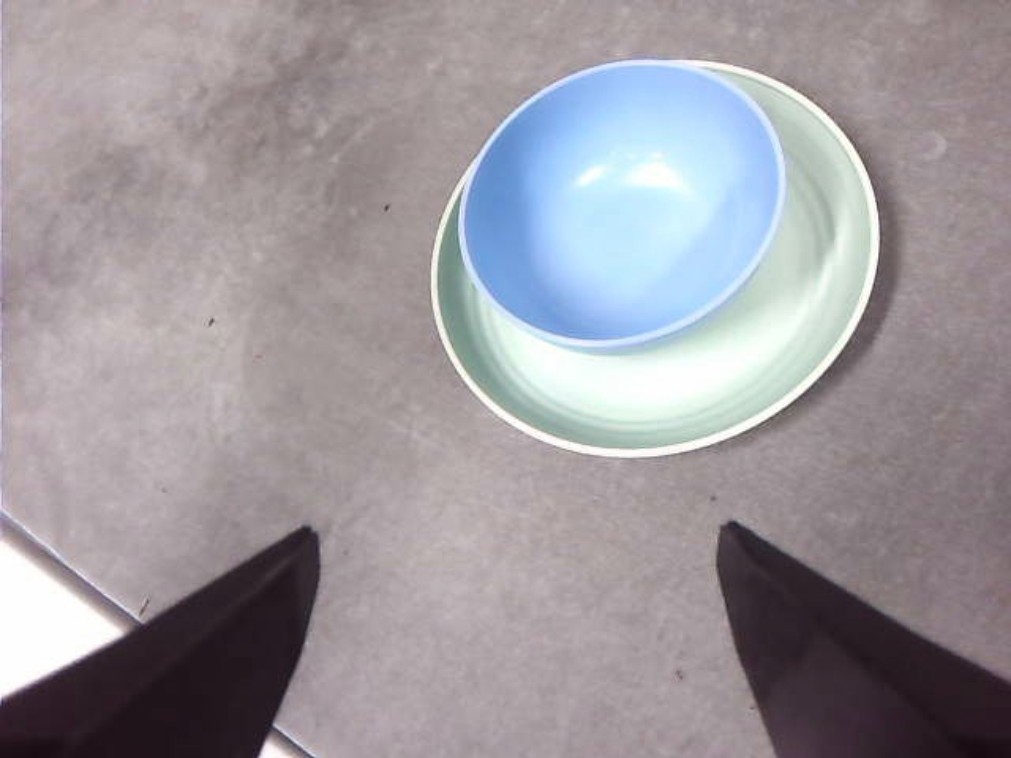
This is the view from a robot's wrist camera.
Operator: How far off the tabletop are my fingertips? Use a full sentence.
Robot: To bring its tips level with the tabletop, the hand must descend 0.193 m.
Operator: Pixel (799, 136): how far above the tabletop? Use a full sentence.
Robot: Measured up from the tabletop, pixel (799, 136) is at 0.016 m.
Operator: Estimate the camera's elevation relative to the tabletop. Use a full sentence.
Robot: The camera is 0.314 m above the tabletop.
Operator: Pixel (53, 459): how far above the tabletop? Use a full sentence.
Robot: Measured up from the tabletop, pixel (53, 459) is at 0.000 m.
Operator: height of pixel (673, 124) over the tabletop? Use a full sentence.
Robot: Pixel (673, 124) is 0.026 m above the tabletop.
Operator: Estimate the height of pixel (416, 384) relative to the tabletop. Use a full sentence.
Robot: Pixel (416, 384) is 0.000 m above the tabletop.
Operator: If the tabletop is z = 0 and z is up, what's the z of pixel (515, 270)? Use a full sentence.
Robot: Relative to the tabletop, the height of pixel (515, 270) is 0.024 m.
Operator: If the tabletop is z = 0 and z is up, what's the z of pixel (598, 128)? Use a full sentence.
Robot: Relative to the tabletop, the height of pixel (598, 128) is 0.024 m.
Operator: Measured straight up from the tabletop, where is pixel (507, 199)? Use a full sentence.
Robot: Relative to the tabletop, the height of pixel (507, 199) is 0.031 m.
